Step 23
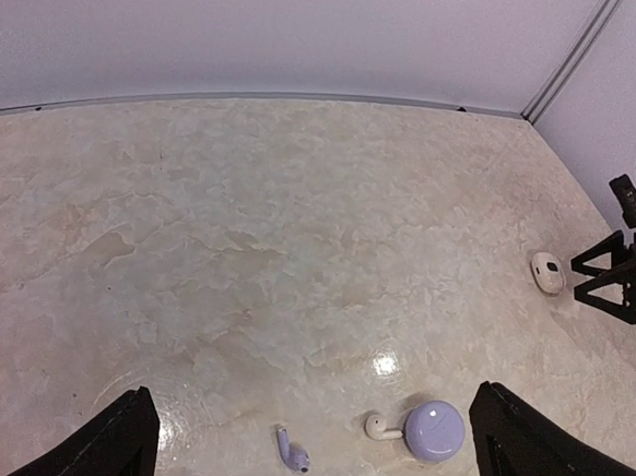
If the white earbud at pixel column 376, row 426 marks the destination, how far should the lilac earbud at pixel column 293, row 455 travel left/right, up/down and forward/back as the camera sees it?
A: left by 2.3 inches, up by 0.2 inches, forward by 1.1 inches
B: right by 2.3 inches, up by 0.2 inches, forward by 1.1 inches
B
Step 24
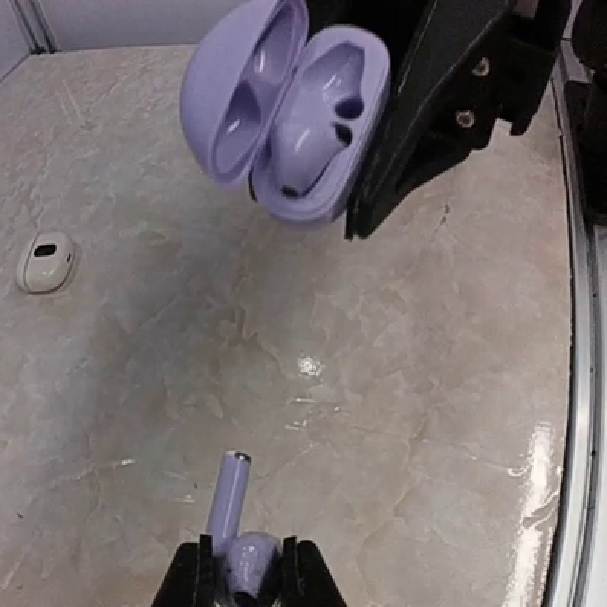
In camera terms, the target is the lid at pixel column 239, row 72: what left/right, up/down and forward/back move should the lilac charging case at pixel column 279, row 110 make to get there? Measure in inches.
Left by 0.3 inches, up by 0.2 inches, back by 0.4 inches.
